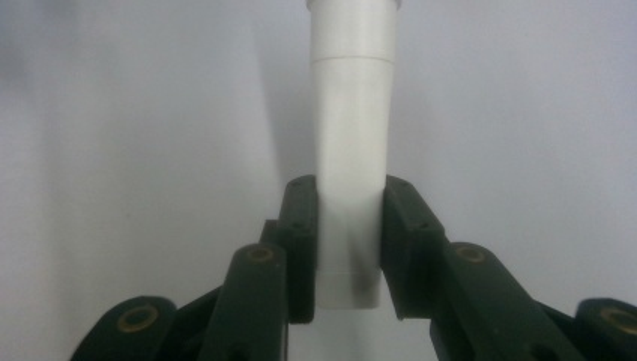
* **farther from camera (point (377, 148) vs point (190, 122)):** Point (190, 122).
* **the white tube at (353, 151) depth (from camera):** 7.6 cm.
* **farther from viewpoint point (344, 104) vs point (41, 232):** Point (41, 232).
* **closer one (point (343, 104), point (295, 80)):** Point (343, 104).
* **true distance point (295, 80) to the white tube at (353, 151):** 8.0 cm.
